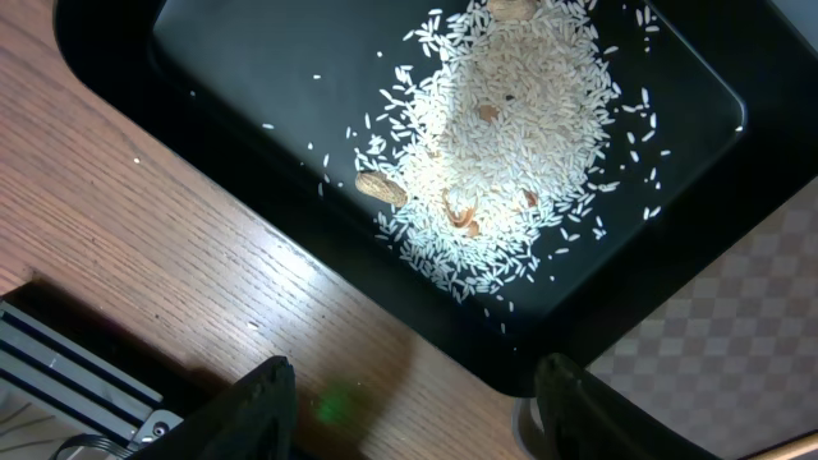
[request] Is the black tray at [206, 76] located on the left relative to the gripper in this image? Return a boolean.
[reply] true
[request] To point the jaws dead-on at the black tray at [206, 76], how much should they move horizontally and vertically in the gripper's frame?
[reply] left: 100 mm and up: 52 mm
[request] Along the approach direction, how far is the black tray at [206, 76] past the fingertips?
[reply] roughly 143 mm
